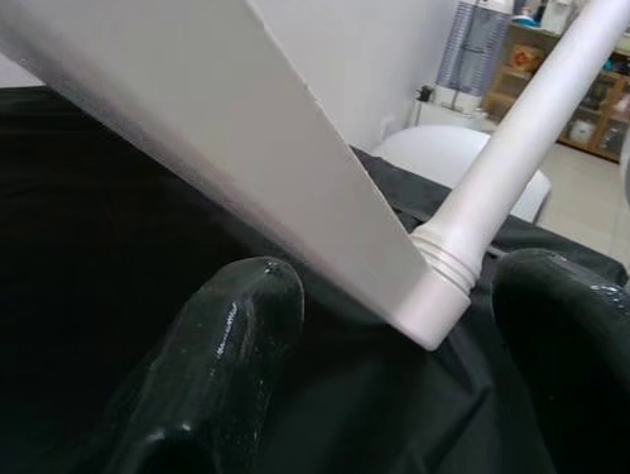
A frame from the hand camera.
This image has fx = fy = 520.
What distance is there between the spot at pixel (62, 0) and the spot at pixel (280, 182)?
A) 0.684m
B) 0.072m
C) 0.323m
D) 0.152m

B

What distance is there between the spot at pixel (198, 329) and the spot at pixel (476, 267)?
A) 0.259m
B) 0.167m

A

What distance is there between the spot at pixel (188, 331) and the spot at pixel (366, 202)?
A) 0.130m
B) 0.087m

A

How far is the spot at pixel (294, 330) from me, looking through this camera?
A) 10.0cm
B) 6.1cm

A

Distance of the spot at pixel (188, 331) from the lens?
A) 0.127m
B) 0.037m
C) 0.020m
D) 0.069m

D

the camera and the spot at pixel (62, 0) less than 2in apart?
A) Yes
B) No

B

